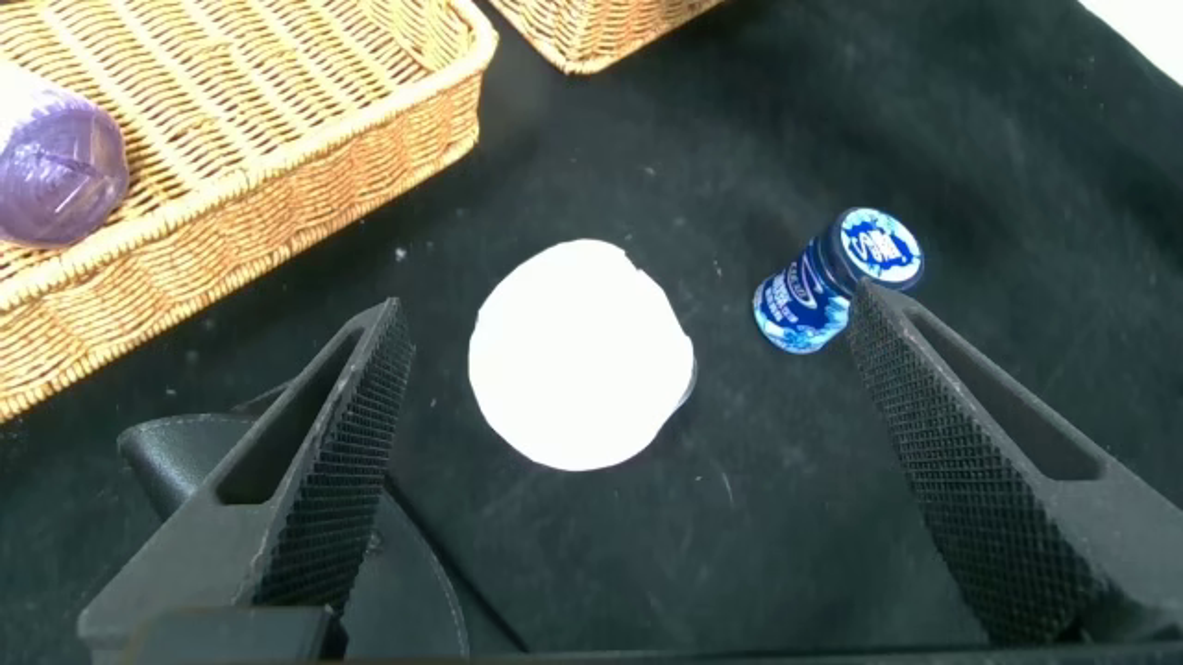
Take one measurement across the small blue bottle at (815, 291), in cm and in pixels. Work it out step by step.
Physical size: about 8.7 cm
Edge pixels: (760, 329), (907, 229)
Size in the image = sqrt((907 - 760)^2 + (329 - 229)^2) = 178 px
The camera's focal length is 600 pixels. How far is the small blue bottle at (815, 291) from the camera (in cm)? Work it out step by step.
Depth = focal length * physical size / size in the image = 600 * 8.7 / 178 = 29.3 cm
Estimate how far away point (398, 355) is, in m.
0.12
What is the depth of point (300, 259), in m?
0.28
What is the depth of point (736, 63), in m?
0.42
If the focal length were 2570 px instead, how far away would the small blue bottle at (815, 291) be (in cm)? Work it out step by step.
Depth = focal length * physical size / size in the image = 2570 * 8.7 / 178 = 125.6 cm
